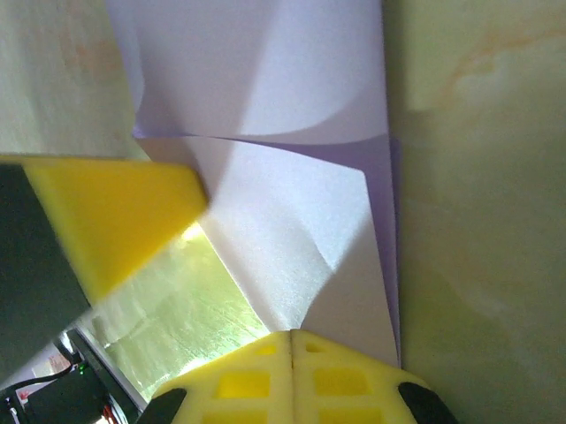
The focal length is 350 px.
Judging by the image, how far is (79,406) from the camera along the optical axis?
0.35 m

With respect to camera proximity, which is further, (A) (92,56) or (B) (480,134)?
(A) (92,56)

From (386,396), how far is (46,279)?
75 millimetres

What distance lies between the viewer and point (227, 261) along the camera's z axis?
107mm

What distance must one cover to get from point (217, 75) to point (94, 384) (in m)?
0.40

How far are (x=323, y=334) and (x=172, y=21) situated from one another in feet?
0.29

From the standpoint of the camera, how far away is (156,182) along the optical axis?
0.09m

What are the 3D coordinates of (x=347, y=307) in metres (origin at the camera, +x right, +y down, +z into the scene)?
(0.014, 0.021, 0.077)

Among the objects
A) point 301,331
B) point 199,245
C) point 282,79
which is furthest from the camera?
point 199,245

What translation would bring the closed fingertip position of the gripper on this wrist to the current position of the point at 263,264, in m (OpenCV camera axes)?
(-0.008, -0.022, 0.001)

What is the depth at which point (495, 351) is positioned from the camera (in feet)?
0.18

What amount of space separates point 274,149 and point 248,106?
0.46 inches

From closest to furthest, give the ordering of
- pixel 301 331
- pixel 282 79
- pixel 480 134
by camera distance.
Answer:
1. pixel 480 134
2. pixel 282 79
3. pixel 301 331

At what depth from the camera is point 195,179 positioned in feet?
0.33

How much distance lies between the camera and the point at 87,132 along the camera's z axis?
16.0cm

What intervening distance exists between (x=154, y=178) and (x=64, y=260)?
28 mm

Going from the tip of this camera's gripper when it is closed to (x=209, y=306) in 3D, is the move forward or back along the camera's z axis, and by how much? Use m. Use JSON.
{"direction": "forward", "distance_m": 0.035}

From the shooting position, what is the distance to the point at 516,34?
4.1cm

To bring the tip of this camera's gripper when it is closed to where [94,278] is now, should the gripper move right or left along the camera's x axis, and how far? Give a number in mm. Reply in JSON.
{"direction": "left", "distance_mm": 45}

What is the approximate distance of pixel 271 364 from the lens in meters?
0.07

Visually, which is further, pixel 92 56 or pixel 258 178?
pixel 92 56

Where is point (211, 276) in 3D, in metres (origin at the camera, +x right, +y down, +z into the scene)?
(-0.025, 0.022, 0.118)

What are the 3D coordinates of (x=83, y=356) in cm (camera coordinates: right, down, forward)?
(-23.8, 17.0, 40.2)

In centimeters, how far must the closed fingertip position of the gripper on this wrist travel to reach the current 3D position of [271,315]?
1.1

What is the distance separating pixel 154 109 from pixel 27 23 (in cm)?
12.5

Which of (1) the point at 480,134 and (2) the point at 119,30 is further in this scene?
(2) the point at 119,30

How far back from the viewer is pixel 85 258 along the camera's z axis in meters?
0.08
